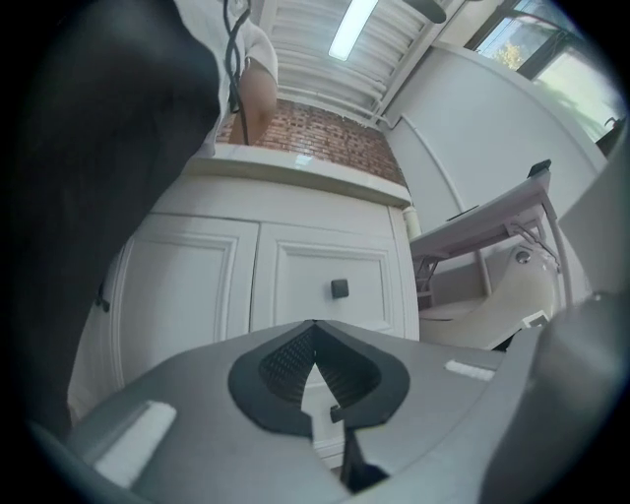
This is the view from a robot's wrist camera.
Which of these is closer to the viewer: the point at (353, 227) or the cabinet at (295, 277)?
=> cabinet at (295, 277)
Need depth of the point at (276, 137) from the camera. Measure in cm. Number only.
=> 97.0
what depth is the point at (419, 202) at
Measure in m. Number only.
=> 1.186
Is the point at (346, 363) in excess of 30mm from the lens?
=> Yes.
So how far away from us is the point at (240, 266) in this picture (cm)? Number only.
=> 21.0
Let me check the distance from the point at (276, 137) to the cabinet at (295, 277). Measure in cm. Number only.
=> 121.5
